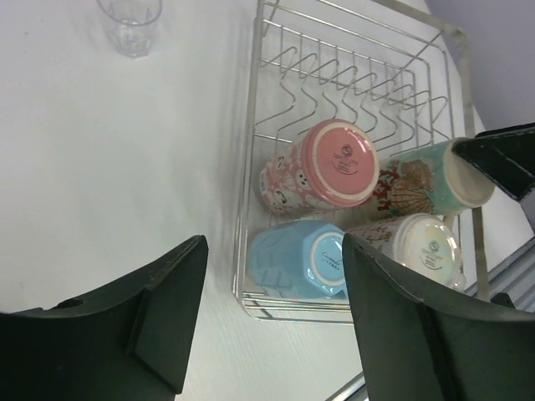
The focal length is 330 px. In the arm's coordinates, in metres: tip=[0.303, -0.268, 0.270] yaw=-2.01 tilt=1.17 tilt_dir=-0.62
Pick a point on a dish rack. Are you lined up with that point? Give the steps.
Dish rack: pixel (329, 60)
Where the gripper would land if it went straight down: (194, 271)
Error right in the image ≈ 0.184 m
Error up in the image ≈ 0.321 m
Image right, in the arm's axes = (cos(yaw), sin(yaw)) = (cos(-2.01), sin(-2.01)) = (-0.425, -0.905)
Image up, in the arm's axes = (-sin(yaw), cos(yaw)) = (0.905, -0.425)
Move = error right * image right + error up * image up = 0.184 * (-0.425, -0.905) + 0.321 * (0.905, -0.425) = (0.212, -0.303) m
Goal = tip + move = (0.303, -0.268) + (0.212, -0.303) = (0.515, -0.571) m
Distance to move = sqrt(0.212^2 + (-0.303)^2) = 0.370 m
Lined up (within 0.02 m)? 0.370 >= 0.02, so no
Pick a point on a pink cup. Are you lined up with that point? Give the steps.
Pink cup: pixel (328, 171)
Where the gripper would land if it went straight down: (194, 271)
Error right in the image ≈ 0.094 m
Error up in the image ≈ 0.083 m
Image right, in the arm's axes = (cos(yaw), sin(yaw)) = (cos(-2.01), sin(-2.01)) = (-0.425, -0.905)
Image up, in the arm's axes = (-sin(yaw), cos(yaw)) = (0.905, -0.425)
Move = error right * image right + error up * image up = 0.094 * (-0.425, -0.905) + 0.083 * (0.905, -0.425) = (0.035, -0.120) m
Goal = tip + move = (0.303, -0.268) + (0.035, -0.120) = (0.338, -0.388) m
Distance to move = sqrt(0.035^2 + (-0.120)^2) = 0.125 m
Lined up (within 0.02 m)? 0.125 >= 0.02, so no
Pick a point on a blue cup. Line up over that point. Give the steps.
Blue cup: pixel (294, 259)
Where the gripper would land if it went straight down: (194, 271)
Error right in the image ≈ 0.068 m
Error up in the image ≈ 0.005 m
Image right, in the arm's axes = (cos(yaw), sin(yaw)) = (cos(-2.01), sin(-2.01)) = (-0.425, -0.905)
Image up, in the arm's axes = (-sin(yaw), cos(yaw)) = (0.905, -0.425)
Move = error right * image right + error up * image up = 0.068 * (-0.425, -0.905) + 0.005 * (0.905, -0.425) = (-0.024, -0.064) m
Goal = tip + move = (0.303, -0.268) + (-0.024, -0.064) = (0.279, -0.332) m
Distance to move = sqrt((-0.024)^2 + (-0.064)^2) = 0.068 m
Lined up to begin with (within 0.02 m)? 0.068 >= 0.02, so no
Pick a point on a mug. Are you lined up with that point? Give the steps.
Mug: pixel (424, 180)
Where the gripper would land if it went straight down: (194, 271)
Error right in the image ≈ 0.211 m
Error up in the image ≈ 0.089 m
Image right, in the arm's axes = (cos(yaw), sin(yaw)) = (cos(-2.01), sin(-2.01)) = (-0.425, -0.905)
Image up, in the arm's axes = (-sin(yaw), cos(yaw)) = (0.905, -0.425)
Move = error right * image right + error up * image up = 0.211 * (-0.425, -0.905) + 0.089 * (0.905, -0.425) = (-0.009, -0.229) m
Goal = tip + move = (0.303, -0.268) + (-0.009, -0.229) = (0.294, -0.497) m
Distance to move = sqrt((-0.009)^2 + (-0.229)^2) = 0.229 m
Lined up (within 0.02 m)? 0.229 >= 0.02, so no
